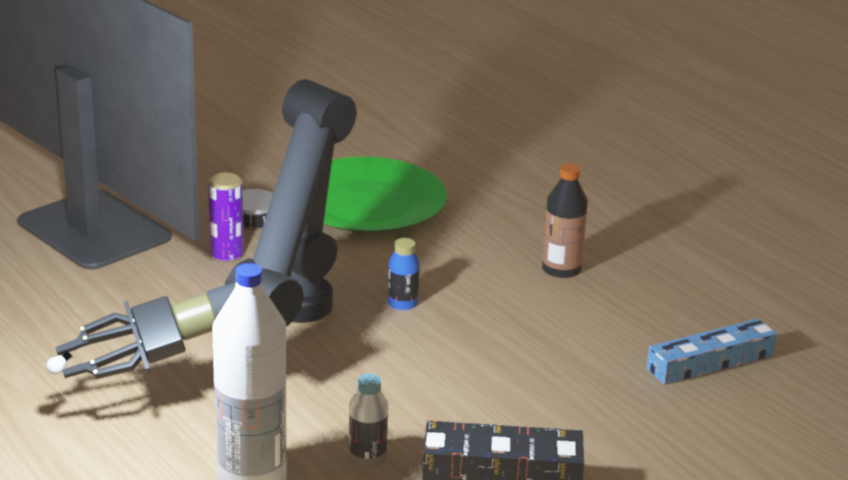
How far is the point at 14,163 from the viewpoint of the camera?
2920mm

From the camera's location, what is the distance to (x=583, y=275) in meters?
2.65

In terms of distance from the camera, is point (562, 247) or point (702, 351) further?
point (562, 247)

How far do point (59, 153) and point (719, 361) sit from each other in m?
1.10

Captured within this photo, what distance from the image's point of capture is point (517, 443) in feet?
7.01

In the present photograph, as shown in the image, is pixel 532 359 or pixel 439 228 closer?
pixel 532 359

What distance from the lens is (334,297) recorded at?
100.97 inches

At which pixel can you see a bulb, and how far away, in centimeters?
[58, 363], 219.6 centimeters

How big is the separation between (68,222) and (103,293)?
214 millimetres

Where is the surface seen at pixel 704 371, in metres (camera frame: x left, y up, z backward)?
(-0.401, -0.188, -2.412)

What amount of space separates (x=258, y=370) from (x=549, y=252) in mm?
734

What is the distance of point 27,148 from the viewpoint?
2.97 metres

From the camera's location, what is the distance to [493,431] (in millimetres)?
2157

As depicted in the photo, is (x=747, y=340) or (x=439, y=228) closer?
(x=747, y=340)

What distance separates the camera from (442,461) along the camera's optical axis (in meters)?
2.12

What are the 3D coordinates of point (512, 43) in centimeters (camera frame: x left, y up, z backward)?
(-18.2, 40.5, -348.0)

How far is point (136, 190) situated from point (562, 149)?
2.754 feet

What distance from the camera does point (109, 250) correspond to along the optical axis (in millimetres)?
2646
